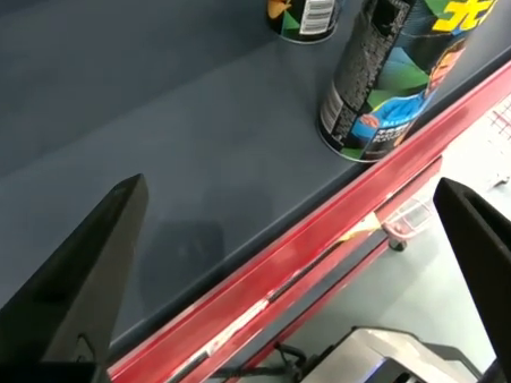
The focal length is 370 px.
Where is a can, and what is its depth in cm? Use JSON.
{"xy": [414, 28], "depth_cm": 18.1}
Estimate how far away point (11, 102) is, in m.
0.271
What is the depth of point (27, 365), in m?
0.063
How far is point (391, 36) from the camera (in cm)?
19.0
